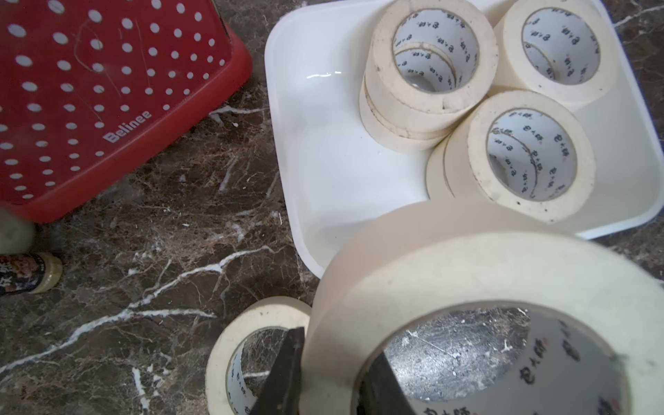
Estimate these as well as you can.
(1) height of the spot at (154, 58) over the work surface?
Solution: It's 90 millimeters up.
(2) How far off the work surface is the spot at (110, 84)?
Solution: It's 93 millimeters up.
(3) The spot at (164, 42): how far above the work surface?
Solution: It's 94 millimeters up.
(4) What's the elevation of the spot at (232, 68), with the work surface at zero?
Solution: It's 36 millimeters up.
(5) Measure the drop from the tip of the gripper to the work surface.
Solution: The drop is 162 millimeters.
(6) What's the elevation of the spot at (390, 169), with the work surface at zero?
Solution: It's 0 millimeters up.
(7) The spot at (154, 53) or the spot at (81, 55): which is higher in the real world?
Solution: The spot at (81, 55) is higher.
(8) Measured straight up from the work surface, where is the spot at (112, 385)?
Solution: It's 0 millimeters up.
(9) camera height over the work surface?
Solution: The camera is at 264 millimeters.
